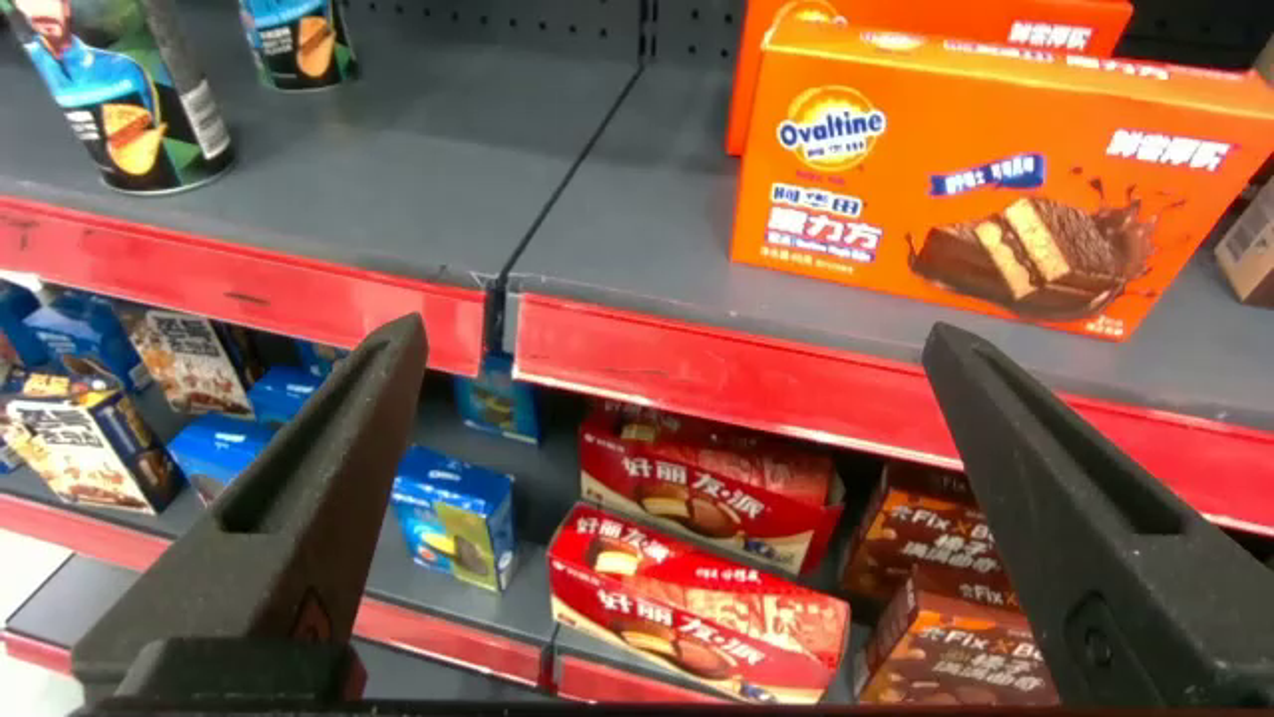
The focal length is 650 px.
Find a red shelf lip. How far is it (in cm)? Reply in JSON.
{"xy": [231, 281], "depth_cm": 33.4}
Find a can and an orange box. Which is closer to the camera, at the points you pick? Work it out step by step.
Can: at (104, 46), depth ≈ 30.9 cm
Orange box: at (1002, 180), depth ≈ 25.5 cm
Compare the depths: 25.5 < 30.9
Closer: orange box
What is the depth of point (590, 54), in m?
0.522
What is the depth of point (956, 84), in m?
0.238
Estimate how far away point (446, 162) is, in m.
0.387
